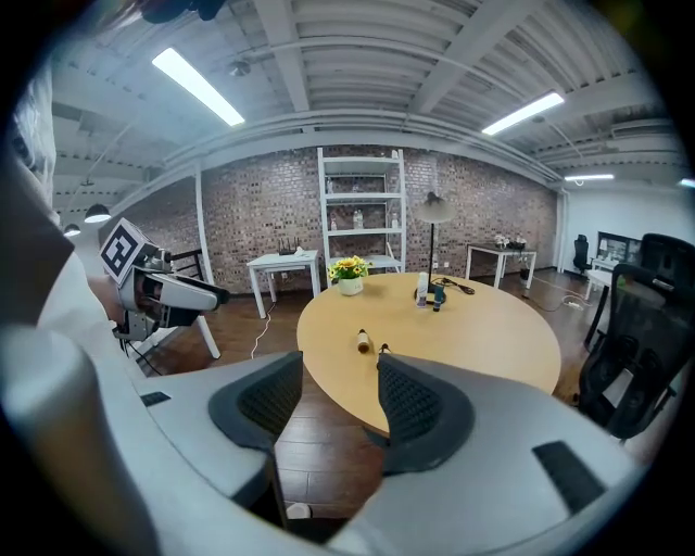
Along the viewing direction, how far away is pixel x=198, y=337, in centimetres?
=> The depth is 156.8 centimetres.
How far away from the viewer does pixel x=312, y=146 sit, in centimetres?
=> I'd estimate 215.5 centimetres.
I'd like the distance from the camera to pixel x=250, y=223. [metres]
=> The depth is 2.432 metres.
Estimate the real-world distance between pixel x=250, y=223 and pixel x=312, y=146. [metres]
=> Around 1.586 metres.
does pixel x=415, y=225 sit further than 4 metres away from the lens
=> nope
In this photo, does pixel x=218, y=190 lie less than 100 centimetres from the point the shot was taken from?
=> nope
